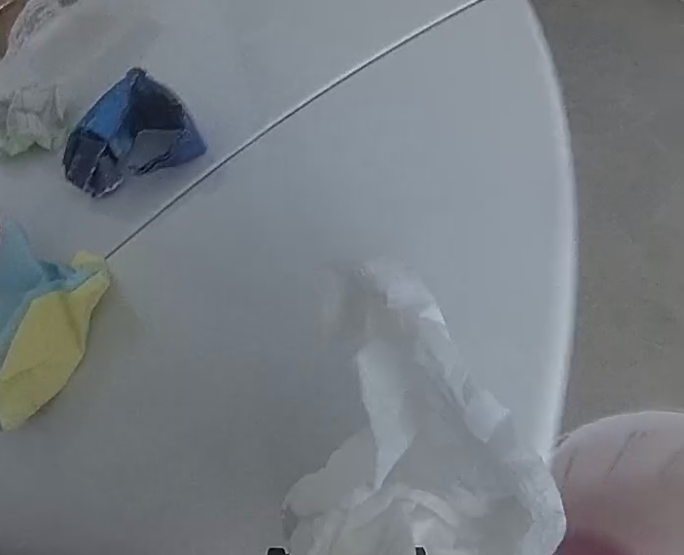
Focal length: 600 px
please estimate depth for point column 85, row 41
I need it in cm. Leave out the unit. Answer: 29.9
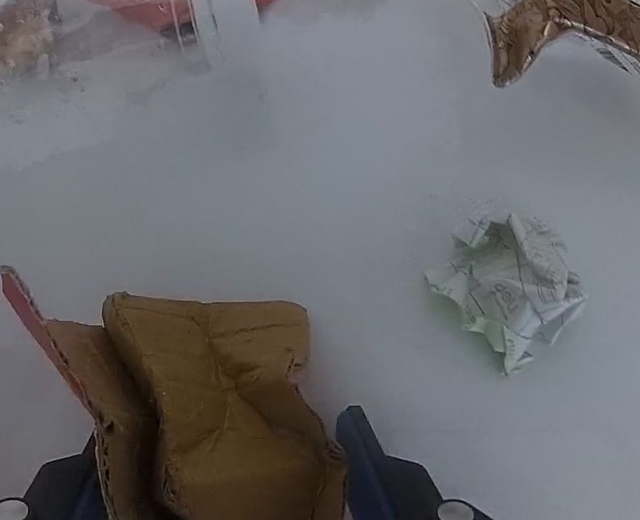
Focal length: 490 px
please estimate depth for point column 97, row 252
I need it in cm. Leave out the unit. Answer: 14.9
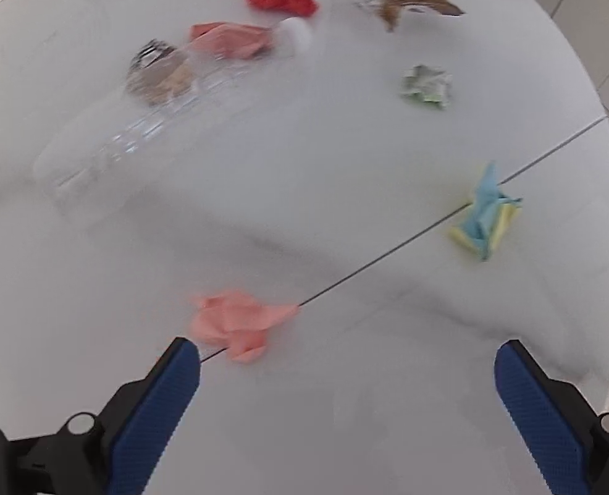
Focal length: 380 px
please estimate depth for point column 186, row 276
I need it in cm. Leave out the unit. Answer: 24.0
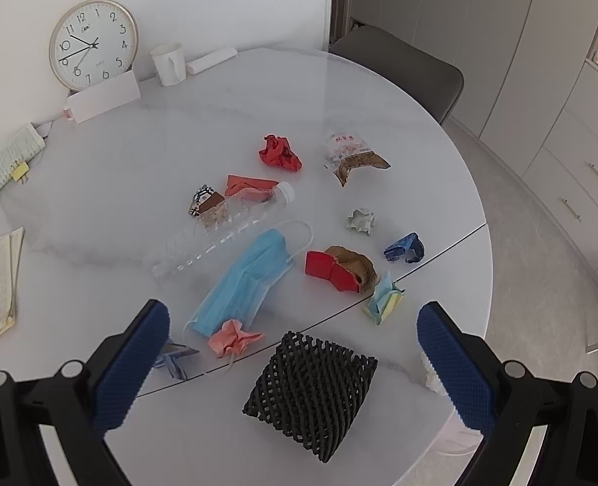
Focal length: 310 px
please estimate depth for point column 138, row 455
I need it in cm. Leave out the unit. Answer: 28.7
